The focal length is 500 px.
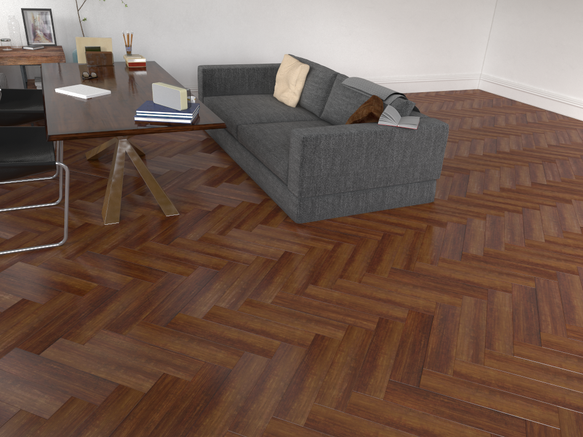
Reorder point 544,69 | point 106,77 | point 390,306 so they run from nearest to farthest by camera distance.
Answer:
1. point 390,306
2. point 106,77
3. point 544,69

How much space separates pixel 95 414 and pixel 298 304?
45.2 inches

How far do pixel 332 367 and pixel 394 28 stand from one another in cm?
616

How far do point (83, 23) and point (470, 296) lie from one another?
199 inches

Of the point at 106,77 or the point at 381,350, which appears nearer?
the point at 381,350

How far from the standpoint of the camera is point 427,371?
2336 millimetres

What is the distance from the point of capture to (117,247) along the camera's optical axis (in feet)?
10.5

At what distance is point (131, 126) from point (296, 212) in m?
1.26

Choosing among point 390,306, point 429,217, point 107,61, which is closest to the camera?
point 390,306

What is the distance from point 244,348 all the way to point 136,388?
518 mm

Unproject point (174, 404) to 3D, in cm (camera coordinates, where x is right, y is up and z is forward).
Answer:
(-48, -72, 209)

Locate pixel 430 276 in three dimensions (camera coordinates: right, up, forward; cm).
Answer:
(84, -28, 307)

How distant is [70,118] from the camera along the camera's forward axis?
3.05 meters

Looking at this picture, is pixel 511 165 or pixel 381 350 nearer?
pixel 381 350

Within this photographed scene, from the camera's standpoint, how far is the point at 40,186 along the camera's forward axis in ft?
13.0

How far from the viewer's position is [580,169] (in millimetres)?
4984

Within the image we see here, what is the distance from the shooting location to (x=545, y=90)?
7209 mm

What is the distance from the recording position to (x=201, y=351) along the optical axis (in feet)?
7.79

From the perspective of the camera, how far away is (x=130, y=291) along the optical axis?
2780mm

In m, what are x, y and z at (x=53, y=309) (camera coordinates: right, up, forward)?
(-1.22, -0.41, 2.60)

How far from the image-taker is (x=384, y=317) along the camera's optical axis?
106 inches

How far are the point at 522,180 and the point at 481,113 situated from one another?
8.23ft

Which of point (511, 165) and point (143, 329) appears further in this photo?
point (511, 165)
